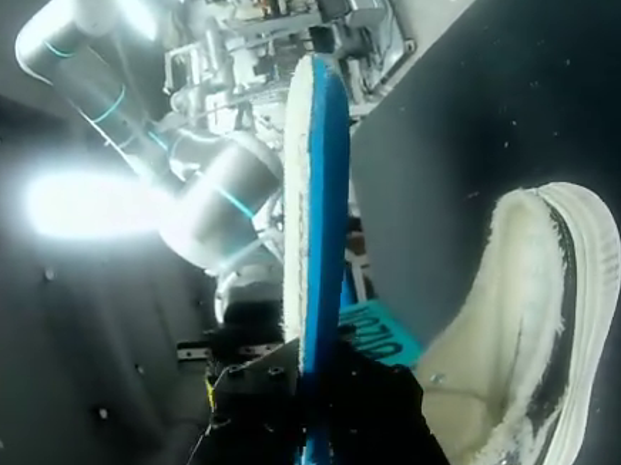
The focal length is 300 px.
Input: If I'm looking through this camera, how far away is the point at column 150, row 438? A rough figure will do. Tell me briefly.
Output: Estimated at 2.7 m.
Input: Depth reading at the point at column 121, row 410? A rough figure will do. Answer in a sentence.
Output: That's 2.5 m.
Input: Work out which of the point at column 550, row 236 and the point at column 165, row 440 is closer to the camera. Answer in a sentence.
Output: The closer one is the point at column 550, row 236.
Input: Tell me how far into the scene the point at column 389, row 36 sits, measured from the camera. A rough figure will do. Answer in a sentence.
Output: I'd estimate 1.5 m.
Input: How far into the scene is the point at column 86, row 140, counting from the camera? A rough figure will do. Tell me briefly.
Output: Looks like 2.7 m.
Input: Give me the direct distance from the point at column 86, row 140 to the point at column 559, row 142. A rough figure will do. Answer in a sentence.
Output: The distance is about 4.0 m.
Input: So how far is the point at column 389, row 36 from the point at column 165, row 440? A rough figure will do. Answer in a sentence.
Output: My estimate is 4.9 m.
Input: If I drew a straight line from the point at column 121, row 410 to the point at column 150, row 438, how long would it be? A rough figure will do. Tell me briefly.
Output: roughly 0.6 m
